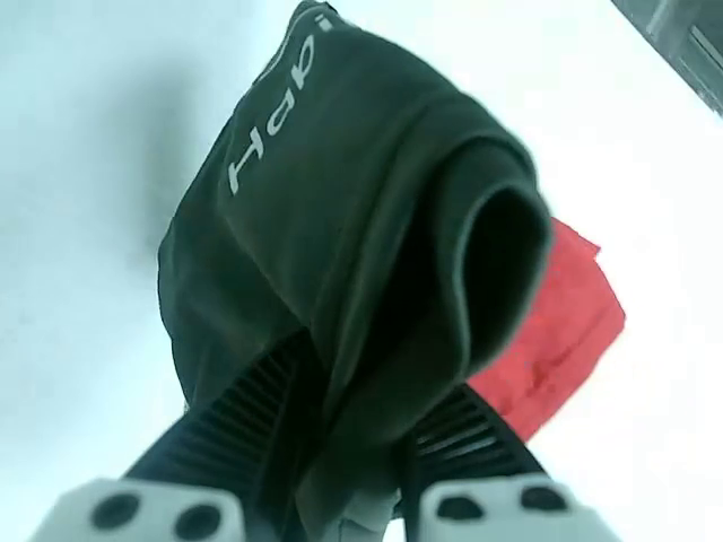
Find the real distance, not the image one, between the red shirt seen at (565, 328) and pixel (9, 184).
about 330 millimeters

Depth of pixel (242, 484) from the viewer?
about 83 millimeters

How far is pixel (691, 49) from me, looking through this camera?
about 1316 millimeters

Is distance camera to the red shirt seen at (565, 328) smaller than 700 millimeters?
yep

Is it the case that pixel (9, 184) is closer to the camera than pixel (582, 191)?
yep

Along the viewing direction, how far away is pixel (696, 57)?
about 1324 millimeters

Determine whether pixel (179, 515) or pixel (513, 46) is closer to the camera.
pixel (179, 515)

